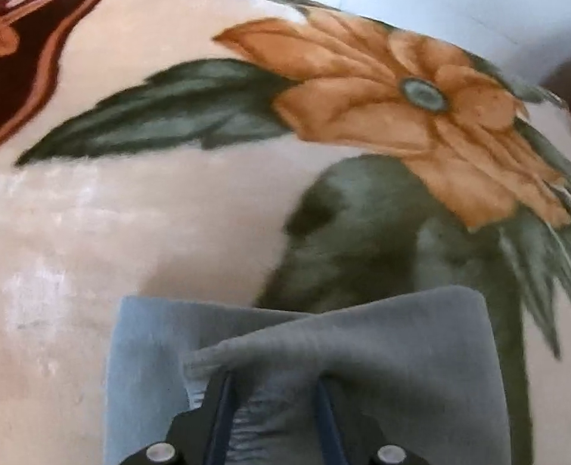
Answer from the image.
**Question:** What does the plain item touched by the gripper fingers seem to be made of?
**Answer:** It seems to be made of soft woven or knitted fabric.

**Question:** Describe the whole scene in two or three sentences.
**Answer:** A folded piece of plain grey-blue cloth lies on a cream fabric printed with a big orange flower and dark green leaves. Two dark gripper fingers, each with a round light-coloured spot, reach in from the bottom edge and press into the cloth. A dark red patterned area shows in the top left corner.

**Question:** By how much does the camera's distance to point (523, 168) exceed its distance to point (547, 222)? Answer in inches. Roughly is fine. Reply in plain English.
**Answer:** Subtracting the depth of point (547, 222) from that of point (523, 168) gives 4 inches.

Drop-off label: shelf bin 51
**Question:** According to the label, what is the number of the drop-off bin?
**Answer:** The drop-off bin is number 51.

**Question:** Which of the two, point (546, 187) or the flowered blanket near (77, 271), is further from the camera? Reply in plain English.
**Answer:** Measured from the camera, the farther of point (546, 187) and the flowered blanket near (77, 271) is point (546, 187).

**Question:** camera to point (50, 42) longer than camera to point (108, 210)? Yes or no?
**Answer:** Yes

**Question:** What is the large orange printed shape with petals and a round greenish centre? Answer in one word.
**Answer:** Flower

